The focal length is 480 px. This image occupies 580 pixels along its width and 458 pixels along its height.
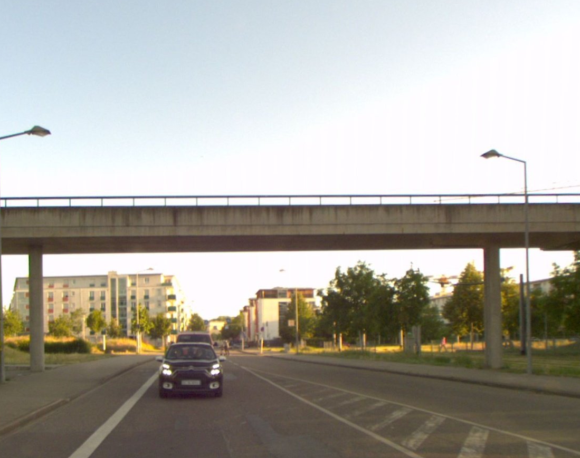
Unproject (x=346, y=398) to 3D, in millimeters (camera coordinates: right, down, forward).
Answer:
(1535, 4567, 12806)

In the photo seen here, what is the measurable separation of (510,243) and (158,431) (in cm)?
2134

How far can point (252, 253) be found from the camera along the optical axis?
23695 mm

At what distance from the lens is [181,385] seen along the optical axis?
1102 cm

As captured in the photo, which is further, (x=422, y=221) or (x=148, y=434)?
(x=422, y=221)

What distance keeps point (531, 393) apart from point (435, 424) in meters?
7.26

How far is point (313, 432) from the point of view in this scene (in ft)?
26.3

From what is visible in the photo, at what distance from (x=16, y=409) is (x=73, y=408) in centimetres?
132

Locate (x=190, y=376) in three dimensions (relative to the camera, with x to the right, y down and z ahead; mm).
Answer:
(-2524, 3643, 11476)

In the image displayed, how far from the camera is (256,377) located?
19720mm

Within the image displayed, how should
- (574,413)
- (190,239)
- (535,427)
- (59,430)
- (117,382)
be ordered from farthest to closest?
(190,239) → (117,382) → (574,413) → (535,427) → (59,430)

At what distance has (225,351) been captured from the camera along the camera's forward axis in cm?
5028

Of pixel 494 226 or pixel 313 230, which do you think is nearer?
pixel 313 230

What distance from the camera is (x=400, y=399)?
42.4ft

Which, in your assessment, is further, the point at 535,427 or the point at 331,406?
the point at 331,406

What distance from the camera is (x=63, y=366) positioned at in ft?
75.7

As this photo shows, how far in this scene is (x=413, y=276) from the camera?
3313cm

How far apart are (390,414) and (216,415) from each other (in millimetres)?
3732

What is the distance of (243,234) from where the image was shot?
20.3 metres

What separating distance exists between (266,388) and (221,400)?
11.1 feet

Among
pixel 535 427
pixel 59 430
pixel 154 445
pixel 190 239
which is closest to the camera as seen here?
pixel 154 445

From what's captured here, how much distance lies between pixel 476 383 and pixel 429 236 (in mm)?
7017

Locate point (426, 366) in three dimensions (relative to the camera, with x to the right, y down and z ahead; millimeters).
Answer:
(7025, 7196, 25538)
